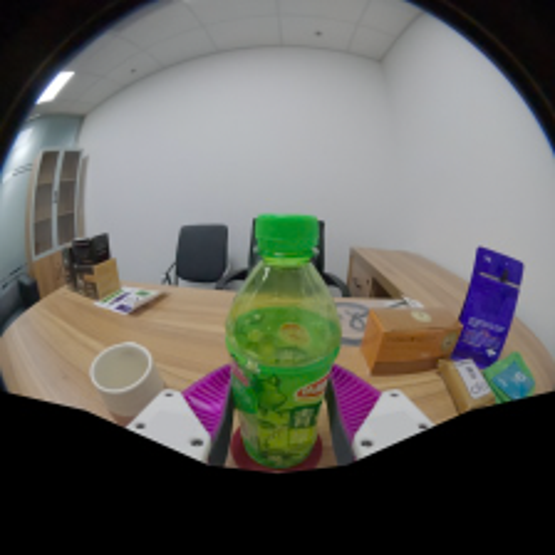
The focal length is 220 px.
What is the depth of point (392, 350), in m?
0.241
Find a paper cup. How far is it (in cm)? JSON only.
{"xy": [122, 372], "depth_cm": 17.1}
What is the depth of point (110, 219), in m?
1.537
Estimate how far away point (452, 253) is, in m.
0.818
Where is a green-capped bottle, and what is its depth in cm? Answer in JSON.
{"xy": [281, 348], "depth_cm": 8.4}
